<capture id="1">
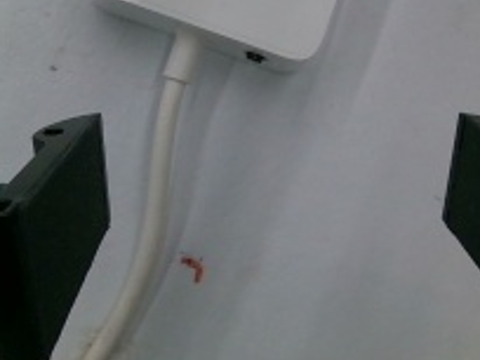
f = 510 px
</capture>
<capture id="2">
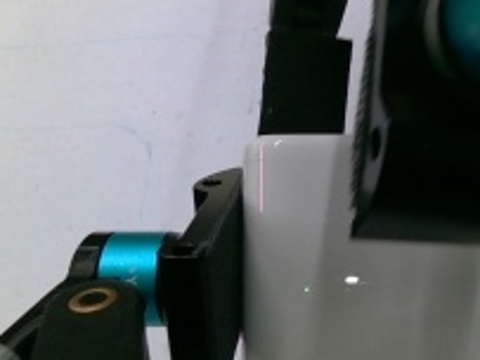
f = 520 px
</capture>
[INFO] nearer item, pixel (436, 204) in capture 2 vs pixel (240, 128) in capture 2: pixel (436, 204) in capture 2
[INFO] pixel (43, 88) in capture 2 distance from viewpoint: 40.2 cm
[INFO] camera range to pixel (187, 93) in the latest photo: 35.8 cm
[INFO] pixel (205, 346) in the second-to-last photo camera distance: 20.4 cm
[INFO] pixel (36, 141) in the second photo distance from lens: 38.5 cm
